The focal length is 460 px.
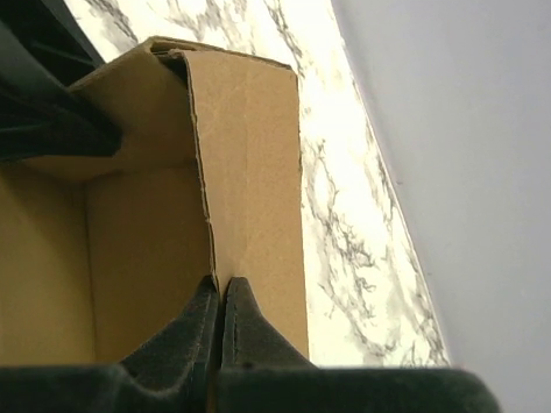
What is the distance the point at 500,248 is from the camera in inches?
19.83

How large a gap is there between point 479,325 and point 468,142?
23.8 centimetres

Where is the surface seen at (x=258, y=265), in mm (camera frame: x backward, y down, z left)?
(-150, 20, 6)

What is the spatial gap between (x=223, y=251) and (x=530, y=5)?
0.380 metres

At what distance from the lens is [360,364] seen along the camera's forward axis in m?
0.480

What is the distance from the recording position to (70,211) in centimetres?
24.6

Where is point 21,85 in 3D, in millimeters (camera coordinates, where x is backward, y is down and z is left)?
(-123, -34, 70)

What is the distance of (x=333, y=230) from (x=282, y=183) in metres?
0.305

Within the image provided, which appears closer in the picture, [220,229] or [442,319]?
[220,229]

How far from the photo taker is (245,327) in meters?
0.097

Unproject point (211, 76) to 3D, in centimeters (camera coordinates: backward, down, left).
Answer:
(-13.4, -3.8, 1.9)

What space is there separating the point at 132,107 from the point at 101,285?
12.5cm

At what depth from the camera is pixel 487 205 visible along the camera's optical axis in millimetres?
491

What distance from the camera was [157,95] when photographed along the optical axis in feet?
0.494

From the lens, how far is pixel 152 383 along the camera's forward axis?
0.219ft

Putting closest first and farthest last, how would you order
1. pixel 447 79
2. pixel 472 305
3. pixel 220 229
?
1. pixel 220 229
2. pixel 447 79
3. pixel 472 305

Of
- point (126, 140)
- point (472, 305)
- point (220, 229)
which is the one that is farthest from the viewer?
point (472, 305)

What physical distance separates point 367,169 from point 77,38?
382 mm

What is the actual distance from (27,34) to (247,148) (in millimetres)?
89

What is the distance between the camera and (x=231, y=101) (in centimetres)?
14.1

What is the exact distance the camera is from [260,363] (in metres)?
0.078

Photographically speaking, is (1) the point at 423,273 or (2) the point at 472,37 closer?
(2) the point at 472,37

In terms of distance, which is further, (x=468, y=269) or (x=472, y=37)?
(x=468, y=269)
